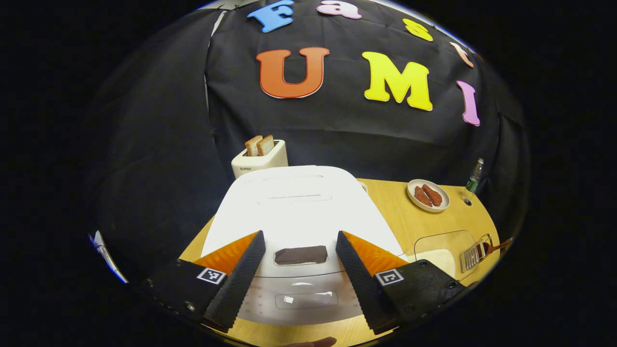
Euclidean distance the toaster at <258, 158> to the plate at <415, 200>: 52.5 cm
the plate at <415, 200>-the dark button at <301, 255> closer to camera: the dark button
camera depth of pixel <247, 244>: 11.6 cm
